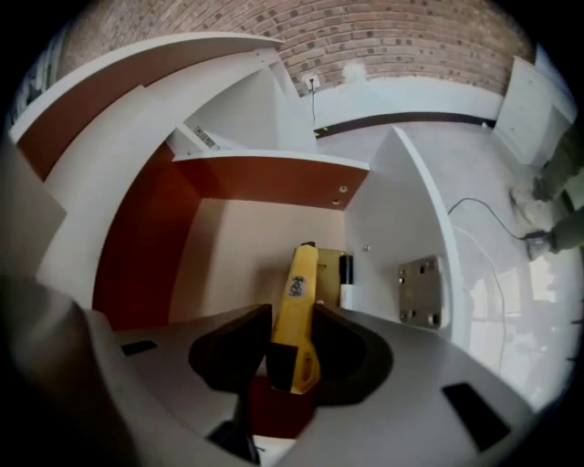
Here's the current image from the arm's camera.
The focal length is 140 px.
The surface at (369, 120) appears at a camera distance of 83.2 cm.
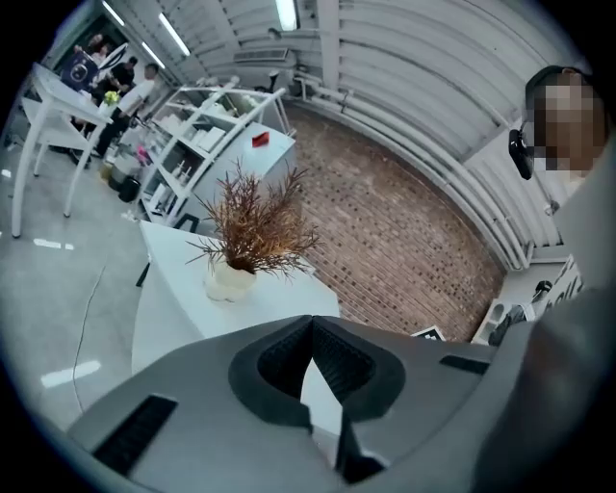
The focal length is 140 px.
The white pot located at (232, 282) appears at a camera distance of 25.9 cm.
